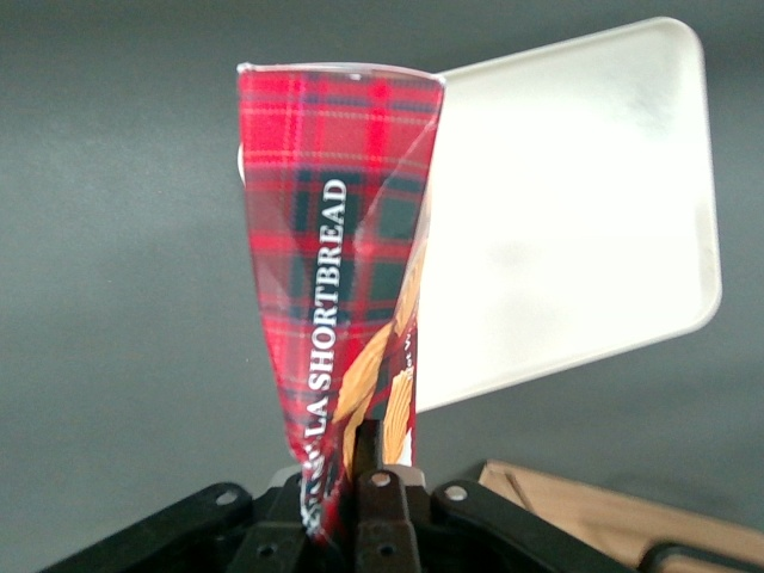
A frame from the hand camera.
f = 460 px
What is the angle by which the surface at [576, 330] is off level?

~1 deg.

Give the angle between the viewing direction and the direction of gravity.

~13 deg.

